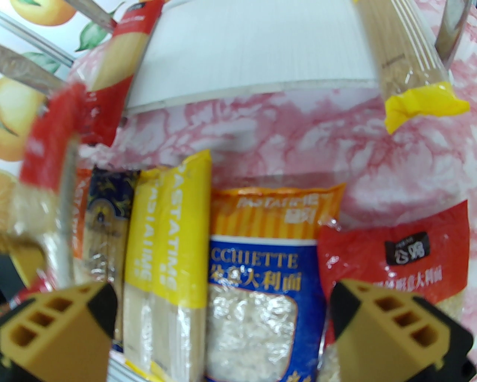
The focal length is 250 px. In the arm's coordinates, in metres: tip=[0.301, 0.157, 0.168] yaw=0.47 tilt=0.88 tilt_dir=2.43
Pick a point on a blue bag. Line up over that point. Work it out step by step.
Blue bag: at (261, 298)
Going straight down, the gripper lands at: (284, 279)
Error right in the picture ≈ -0.022 m
Error up in the picture ≈ -0.017 m
Picture right, in the arm's axes = (cos(yaw), sin(yaw)) = (cos(0.47), sin(0.47)) = (0.892, 0.453)
Picture up, in the arm's axes = (-sin(yaw), cos(yaw)) = (-0.453, 0.892)
Move = error right × picture right + error up × picture up = -0.022 × (0.892, 0.453) + (-0.017) × (-0.453, 0.892) = (-0.012, -0.025) m
New position = tip + move = (0.301, 0.157) + (-0.012, -0.025) = (0.289, 0.132) m
Distance to move = √((-0.012)² + (-0.025)²) = 0.028 m
Already lined up (within 0.02 m)? 0.028 ≥ 0.02, so no
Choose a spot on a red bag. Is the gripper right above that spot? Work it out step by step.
Red bag: at (403, 242)
Going straight down, the gripper lands at: (284, 279)
Error right in the picture ≈ 0.107 m
Error up in the picture ≈ 0.019 m
Picture right, in the arm's axes = (cos(yaw), sin(yaw)) = (cos(0.47), sin(0.47)) = (0.892, 0.453)
Picture up, in the arm's axes = (-sin(yaw), cos(yaw)) = (-0.453, 0.892)
Move = error right × picture right + error up × picture up = 0.107 × (0.892, 0.453) + 0.019 × (-0.453, 0.892) = (0.087, 0.065) m
New position = tip + move = (0.301, 0.157) + (0.087, 0.065) = (0.388, 0.222) m
Distance to move = √(0.087² + 0.065²) = 0.109 m
Lined up (within 0.02 m)? 0.109 ≥ 0.02, so no
